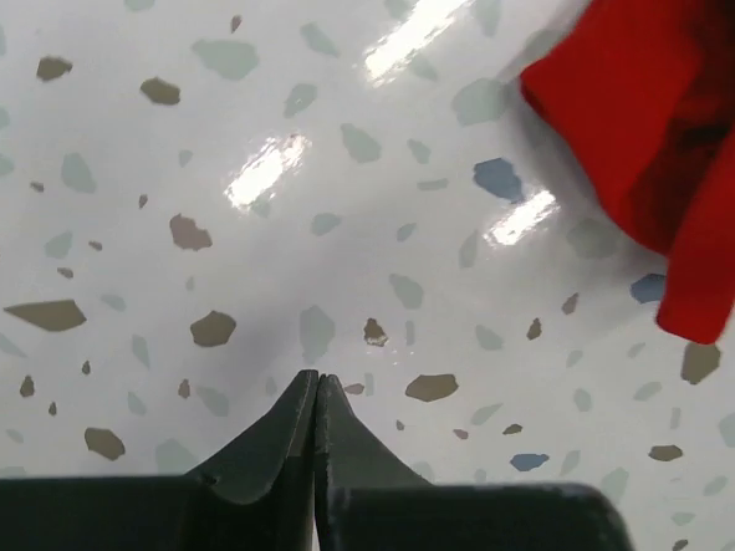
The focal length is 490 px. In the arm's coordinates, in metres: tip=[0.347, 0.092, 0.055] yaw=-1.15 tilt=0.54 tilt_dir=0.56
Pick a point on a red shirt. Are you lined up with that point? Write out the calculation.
Red shirt: pixel (648, 123)
Going straight down, the gripper lands at: (332, 328)
Offset right in the image ~ 0.108 m
Offset up in the image ~ 0.078 m
Image right, in the arm's axes = (cos(yaw), sin(yaw)) = (cos(-1.15), sin(-1.15)) = (0.408, -0.913)
Image up, in the arm's axes = (-sin(yaw), cos(yaw)) = (0.913, 0.408)
Move = offset right * image right + offset up * image up = 0.108 * (0.408, -0.913) + 0.078 * (0.913, 0.408) = (0.115, -0.067) m
New position = tip + move = (0.347, 0.092) + (0.115, -0.067) = (0.462, 0.025) m
Length of the move = sqrt(0.115**2 + (-0.067)**2) = 0.133 m
Lined up (within 0.02 m)? 0.133 >= 0.02, so no
